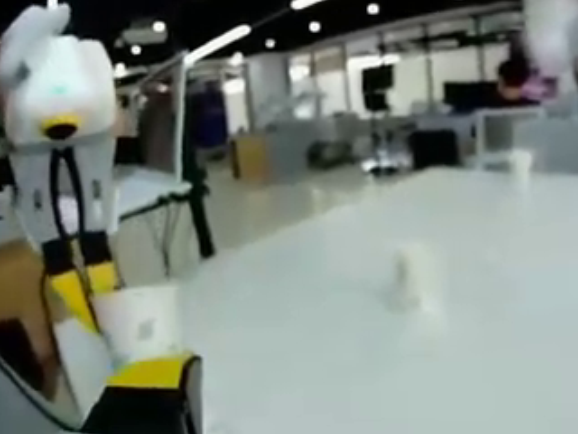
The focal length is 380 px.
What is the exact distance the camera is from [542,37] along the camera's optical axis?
2.365 meters

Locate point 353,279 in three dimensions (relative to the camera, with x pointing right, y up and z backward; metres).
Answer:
(0.093, -0.093, -0.561)

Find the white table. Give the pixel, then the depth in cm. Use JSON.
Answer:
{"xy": [528, 353], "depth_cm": 30.5}

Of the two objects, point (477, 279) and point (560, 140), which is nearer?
point (477, 279)

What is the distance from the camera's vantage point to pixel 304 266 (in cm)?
64.7

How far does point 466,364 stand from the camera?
32.4 cm

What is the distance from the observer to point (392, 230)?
0.731 meters

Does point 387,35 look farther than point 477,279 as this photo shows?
Yes

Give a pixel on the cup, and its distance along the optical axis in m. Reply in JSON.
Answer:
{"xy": [141, 317], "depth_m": 0.229}

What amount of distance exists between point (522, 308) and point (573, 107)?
9.251 feet

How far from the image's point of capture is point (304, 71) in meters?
5.355

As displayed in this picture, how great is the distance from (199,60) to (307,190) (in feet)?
9.020

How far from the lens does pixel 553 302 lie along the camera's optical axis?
14.48 inches

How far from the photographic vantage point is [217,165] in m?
5.738

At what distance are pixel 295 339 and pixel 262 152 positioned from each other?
189.90 inches

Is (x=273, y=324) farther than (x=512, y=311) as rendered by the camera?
Yes

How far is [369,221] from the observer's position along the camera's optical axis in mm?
819

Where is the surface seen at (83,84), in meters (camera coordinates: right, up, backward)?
(-0.122, 0.069, -0.186)

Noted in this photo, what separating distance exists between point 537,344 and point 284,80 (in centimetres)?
554.5
